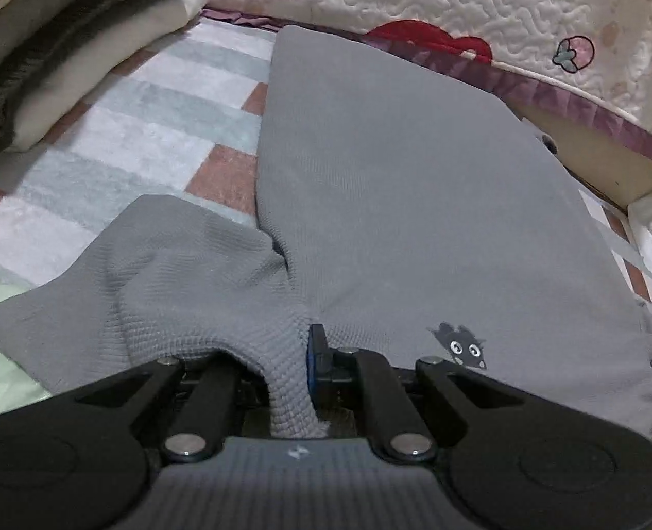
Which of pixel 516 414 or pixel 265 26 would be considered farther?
pixel 265 26

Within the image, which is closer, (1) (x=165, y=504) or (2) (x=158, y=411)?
(1) (x=165, y=504)

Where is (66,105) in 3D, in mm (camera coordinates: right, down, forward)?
(-228, -140, 264)

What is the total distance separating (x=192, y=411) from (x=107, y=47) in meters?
0.38

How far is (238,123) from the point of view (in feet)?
1.14

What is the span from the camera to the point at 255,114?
0.36 metres

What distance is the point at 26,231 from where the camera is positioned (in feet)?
0.70

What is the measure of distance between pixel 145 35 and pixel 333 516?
0.47 m

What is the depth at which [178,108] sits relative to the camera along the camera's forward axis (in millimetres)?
335

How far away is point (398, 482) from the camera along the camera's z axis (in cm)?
5.5

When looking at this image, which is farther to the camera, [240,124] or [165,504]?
[240,124]

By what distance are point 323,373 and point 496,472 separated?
57 millimetres

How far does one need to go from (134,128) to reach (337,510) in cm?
34.5

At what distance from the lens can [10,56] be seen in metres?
0.18

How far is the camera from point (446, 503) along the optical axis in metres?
0.05

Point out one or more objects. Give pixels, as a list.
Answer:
- grey knit garment [410,193]

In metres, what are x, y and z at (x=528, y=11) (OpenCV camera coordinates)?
(0.302, -0.356, 0.410)

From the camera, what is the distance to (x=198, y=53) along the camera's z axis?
40.3 cm
